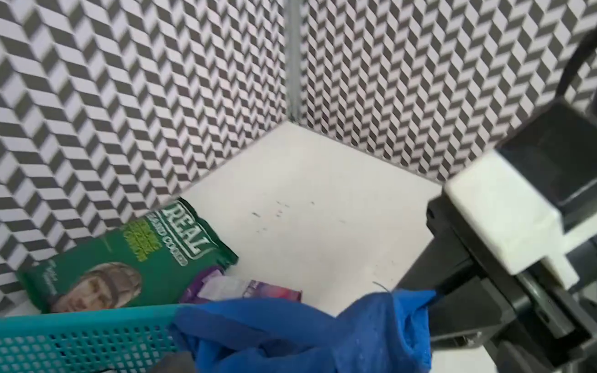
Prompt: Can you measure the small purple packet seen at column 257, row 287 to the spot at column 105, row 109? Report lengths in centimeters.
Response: 35.6

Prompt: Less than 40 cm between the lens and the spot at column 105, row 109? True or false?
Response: false

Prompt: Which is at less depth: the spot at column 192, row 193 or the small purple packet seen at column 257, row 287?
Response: small purple packet seen at column 257, row 287

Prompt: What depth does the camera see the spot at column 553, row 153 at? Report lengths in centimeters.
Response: 8.6

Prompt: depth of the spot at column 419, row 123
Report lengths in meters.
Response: 0.696

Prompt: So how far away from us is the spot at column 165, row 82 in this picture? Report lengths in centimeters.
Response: 56.6

